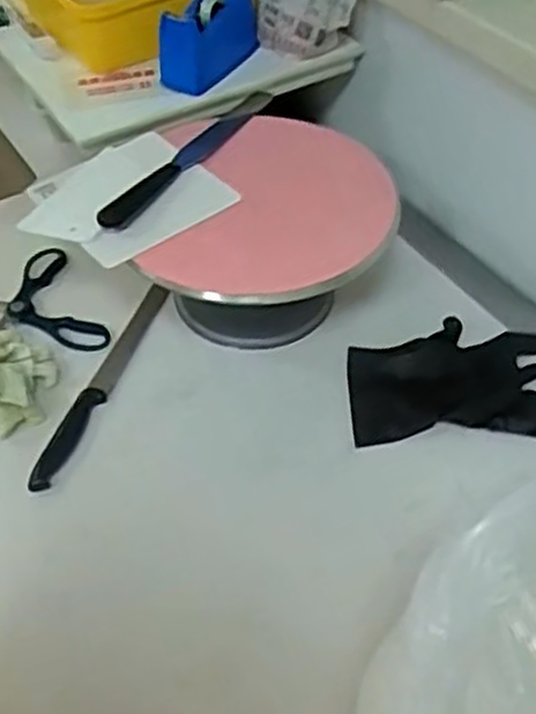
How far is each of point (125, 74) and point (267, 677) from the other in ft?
2.18

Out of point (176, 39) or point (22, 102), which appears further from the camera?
point (22, 102)

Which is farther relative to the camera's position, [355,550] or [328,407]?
[328,407]

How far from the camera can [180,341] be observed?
2.831 feet

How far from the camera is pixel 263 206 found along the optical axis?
2.646 feet

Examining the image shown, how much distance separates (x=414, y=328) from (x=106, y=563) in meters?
0.38

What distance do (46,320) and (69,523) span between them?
0.24 metres

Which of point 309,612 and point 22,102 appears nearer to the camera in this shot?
point 309,612

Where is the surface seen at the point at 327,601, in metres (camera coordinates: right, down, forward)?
(0.050, 0.206, 0.715)

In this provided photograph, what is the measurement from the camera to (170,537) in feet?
2.48

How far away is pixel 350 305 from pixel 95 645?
42.5 centimetres

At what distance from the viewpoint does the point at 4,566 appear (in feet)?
2.42

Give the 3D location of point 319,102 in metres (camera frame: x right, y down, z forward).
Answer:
(0.069, -0.339, 1.082)

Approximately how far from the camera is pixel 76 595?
728mm

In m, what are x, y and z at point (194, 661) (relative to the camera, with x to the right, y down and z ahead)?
(-0.061, 0.251, 0.700)

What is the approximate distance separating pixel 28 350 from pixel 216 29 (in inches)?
16.75

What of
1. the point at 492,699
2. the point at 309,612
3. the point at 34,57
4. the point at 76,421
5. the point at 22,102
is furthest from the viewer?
the point at 22,102

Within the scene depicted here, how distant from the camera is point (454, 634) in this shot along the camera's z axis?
1.374 ft

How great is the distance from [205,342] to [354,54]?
430 mm

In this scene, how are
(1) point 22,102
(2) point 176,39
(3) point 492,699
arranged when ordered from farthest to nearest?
(1) point 22,102 → (2) point 176,39 → (3) point 492,699

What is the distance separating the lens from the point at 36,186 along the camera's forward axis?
0.81 m

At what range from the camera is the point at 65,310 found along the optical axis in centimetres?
89.5

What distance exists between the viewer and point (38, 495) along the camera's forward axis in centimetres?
75.9
